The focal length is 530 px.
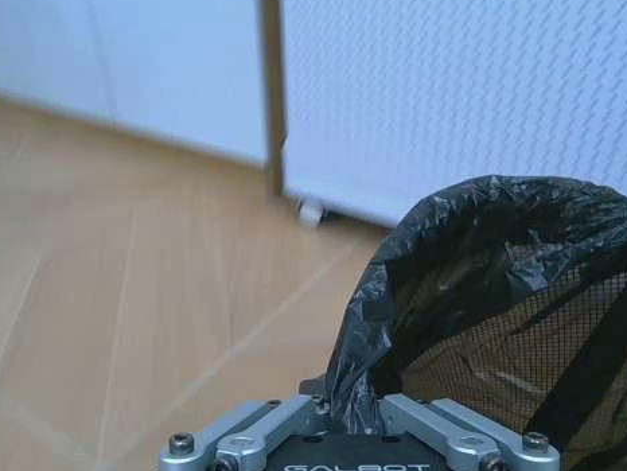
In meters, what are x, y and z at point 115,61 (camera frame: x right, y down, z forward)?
(-0.384, -0.336, 1.043)

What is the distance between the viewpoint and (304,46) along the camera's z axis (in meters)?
0.762

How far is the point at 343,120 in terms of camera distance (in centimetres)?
77.9

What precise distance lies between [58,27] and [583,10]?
97.2 cm

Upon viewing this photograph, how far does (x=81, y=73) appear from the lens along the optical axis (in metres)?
1.114

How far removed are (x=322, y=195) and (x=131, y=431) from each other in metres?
0.469

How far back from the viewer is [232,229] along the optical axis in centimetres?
89.8

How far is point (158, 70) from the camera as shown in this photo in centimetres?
98.8

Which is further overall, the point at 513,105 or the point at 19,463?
the point at 513,105

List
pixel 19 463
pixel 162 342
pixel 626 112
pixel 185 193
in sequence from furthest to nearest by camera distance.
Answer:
pixel 185 193, pixel 162 342, pixel 626 112, pixel 19 463

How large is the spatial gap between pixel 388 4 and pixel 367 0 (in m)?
0.029

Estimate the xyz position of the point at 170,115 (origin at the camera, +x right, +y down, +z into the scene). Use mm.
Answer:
(-274, -229, 1027)

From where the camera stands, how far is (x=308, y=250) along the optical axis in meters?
0.839

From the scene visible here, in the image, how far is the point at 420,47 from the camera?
2.178 feet

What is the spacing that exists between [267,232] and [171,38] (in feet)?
1.233

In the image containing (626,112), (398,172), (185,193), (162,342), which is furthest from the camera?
(185,193)

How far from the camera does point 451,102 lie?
2.208ft

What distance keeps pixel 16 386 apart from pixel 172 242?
13.10 inches

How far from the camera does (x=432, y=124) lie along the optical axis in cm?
70.0

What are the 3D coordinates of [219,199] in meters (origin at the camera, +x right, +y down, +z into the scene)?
(-0.173, -0.065, 0.989)

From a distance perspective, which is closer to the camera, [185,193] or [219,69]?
[219,69]

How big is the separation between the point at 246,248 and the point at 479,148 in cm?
38.3
